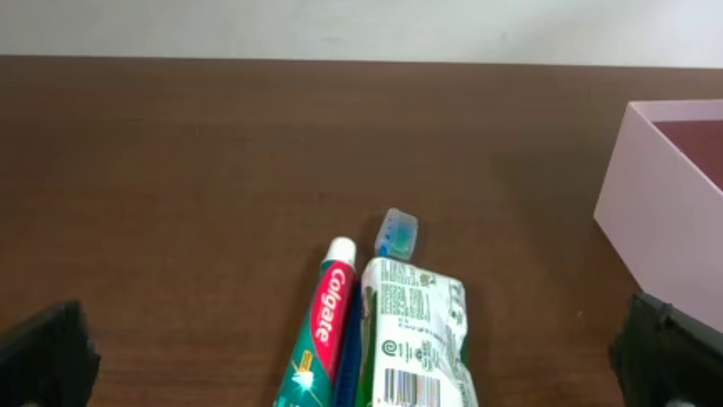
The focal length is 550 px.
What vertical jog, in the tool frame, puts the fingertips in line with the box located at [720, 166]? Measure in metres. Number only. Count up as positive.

-0.109

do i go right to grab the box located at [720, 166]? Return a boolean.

True

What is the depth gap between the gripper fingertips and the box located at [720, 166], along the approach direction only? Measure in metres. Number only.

0.250

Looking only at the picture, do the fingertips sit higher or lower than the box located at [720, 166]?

Lower

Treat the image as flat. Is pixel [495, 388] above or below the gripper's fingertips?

Below

